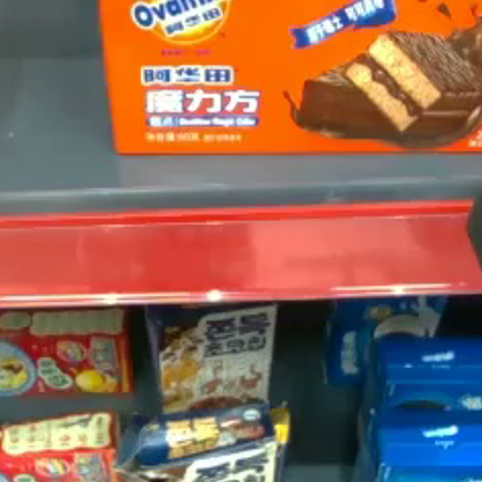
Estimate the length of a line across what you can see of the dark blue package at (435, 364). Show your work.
Real size ≈ 5.6 cm
Endpoints: (435, 340), (435, 409)
Size in pixels = 409 − 340 = 69 px
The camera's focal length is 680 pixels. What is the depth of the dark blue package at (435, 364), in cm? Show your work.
Depth = focal length × real size / size in pixels = 680 × 5.6 / 69 = 55.2 cm
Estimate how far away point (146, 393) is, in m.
0.594
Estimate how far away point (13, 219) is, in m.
0.275
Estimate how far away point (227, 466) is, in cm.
45.6
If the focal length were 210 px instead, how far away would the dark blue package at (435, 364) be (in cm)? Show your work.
Depth = focal length × real size / size in pixels = 210 × 5.6 / 69 = 17.0 cm
